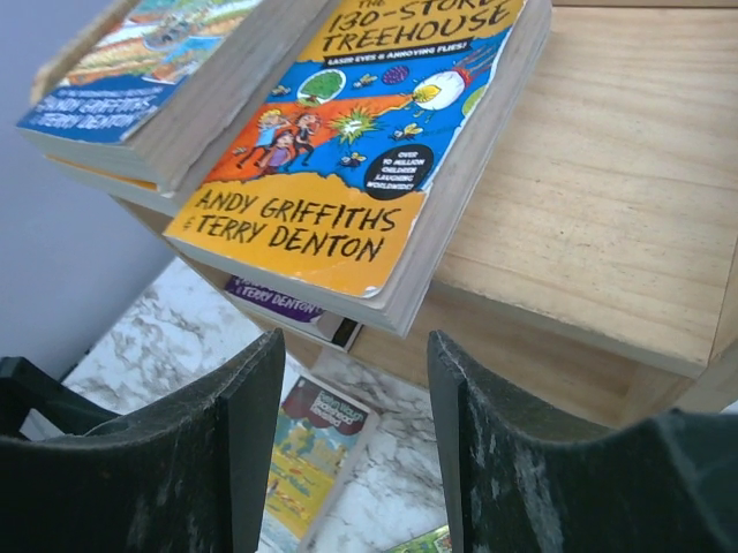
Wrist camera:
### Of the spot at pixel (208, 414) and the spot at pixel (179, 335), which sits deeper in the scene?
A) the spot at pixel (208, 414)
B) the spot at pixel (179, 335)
B

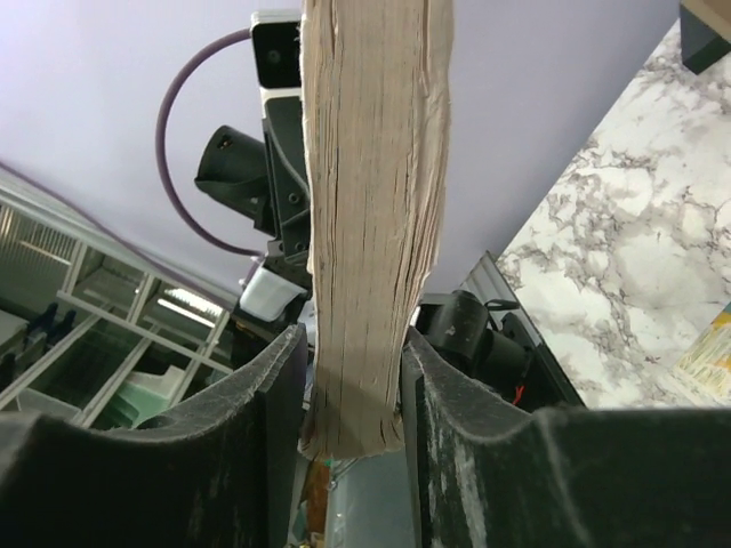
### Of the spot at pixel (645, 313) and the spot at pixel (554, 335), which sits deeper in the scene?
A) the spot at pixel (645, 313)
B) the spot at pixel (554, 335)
B

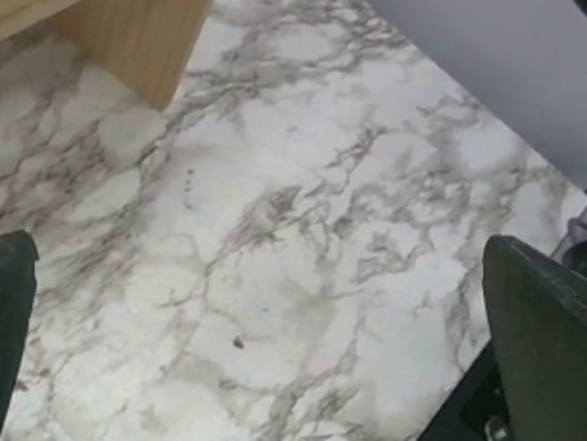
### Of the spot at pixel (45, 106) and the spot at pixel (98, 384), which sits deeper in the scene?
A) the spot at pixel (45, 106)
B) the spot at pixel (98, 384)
A

